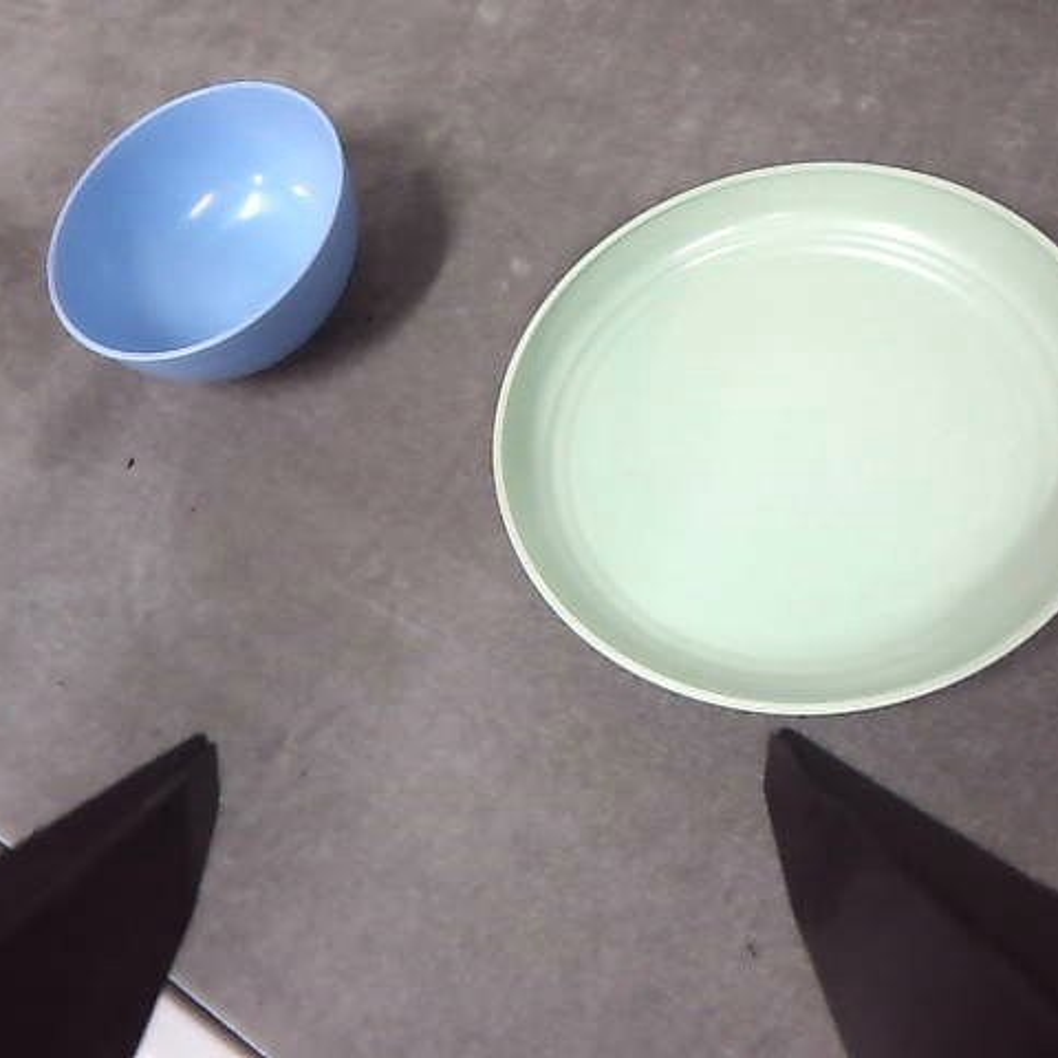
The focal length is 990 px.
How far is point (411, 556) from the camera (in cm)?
37.8
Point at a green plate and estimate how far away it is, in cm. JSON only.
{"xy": [814, 430], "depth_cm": 34.5}
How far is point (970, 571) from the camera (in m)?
0.312
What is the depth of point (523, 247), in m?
0.418
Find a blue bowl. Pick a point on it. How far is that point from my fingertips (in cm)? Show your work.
Where the fingertips would meet: at (499, 764), depth ≈ 12.3 cm
Blue bowl: at (201, 252), depth ≈ 45.8 cm
Ahead = object depth - fingertip depth = 45.8 - 12.3 = 33.5 cm
Right of the fingertips ≈ -13.4 cm
Down from the fingertips ≈ -15.5 cm
Straight-line distance = sqrt(ahead^2 + right^2 + down^2) = sqrt(33.5^2 + (-13.4)^2 + (-15.5)^2) = 39.3 cm
